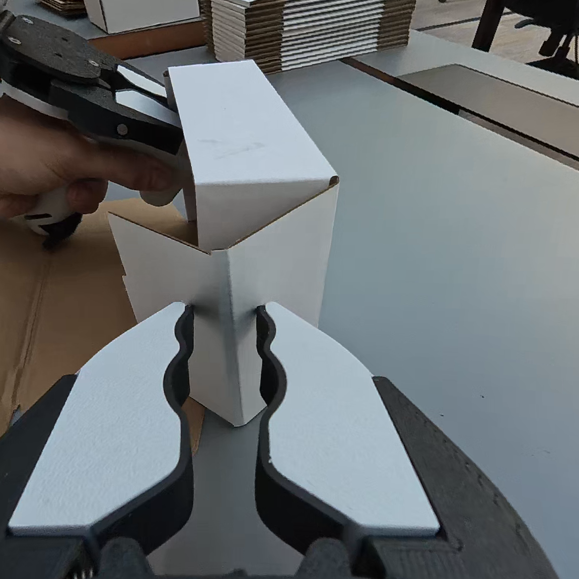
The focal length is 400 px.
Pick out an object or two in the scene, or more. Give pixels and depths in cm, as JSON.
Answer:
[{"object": "grey table", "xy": [496, 319], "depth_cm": 25.2}, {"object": "cardboard box", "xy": [255, 164], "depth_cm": 14.5}]

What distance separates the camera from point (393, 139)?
42.4 centimetres

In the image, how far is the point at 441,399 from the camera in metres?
0.208

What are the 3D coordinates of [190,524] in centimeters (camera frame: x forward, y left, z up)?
(15.1, 4.1, -9.7)

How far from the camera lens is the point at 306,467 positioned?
7.1cm

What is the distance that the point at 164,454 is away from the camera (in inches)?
2.71

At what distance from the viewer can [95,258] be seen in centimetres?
27.0

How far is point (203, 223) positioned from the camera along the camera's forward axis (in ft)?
0.461

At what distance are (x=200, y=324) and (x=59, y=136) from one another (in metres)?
0.154

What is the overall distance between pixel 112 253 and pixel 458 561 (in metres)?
0.273

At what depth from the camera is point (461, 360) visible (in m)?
0.227

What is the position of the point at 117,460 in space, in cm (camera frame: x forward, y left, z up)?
(6.6, 3.2, -3.2)

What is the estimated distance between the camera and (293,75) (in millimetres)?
561

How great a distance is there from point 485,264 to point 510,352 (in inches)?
2.94
